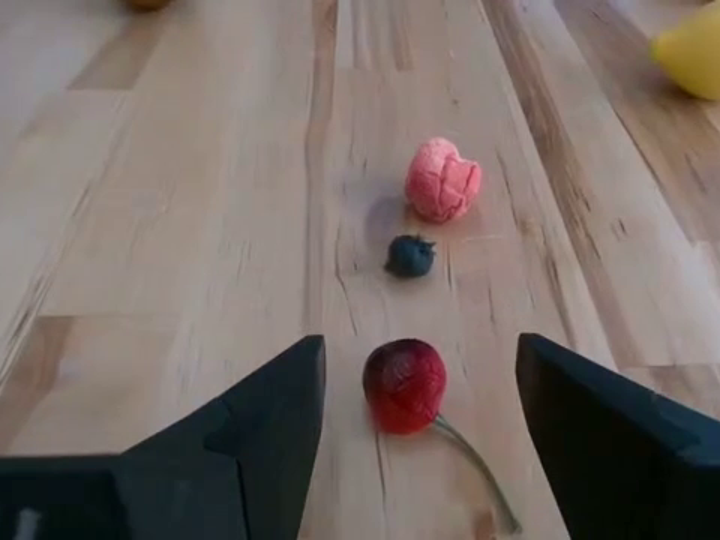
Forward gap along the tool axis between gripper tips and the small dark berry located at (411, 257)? Approximately 57 mm.
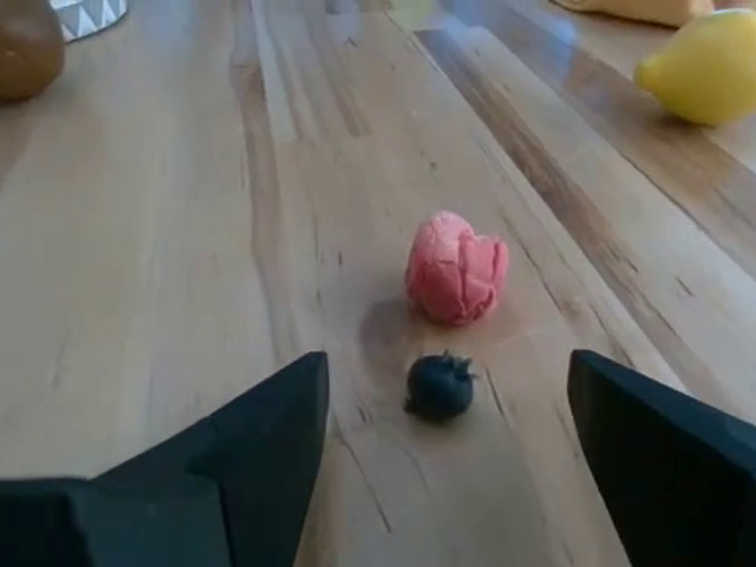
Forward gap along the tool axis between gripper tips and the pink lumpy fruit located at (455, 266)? Approximately 25 mm.
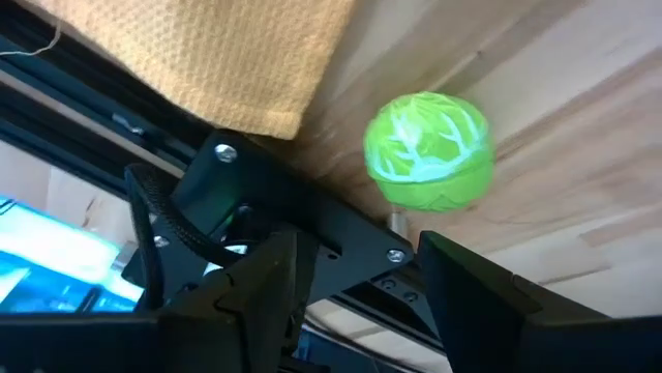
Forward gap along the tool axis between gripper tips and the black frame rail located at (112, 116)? Approximately 58 mm.
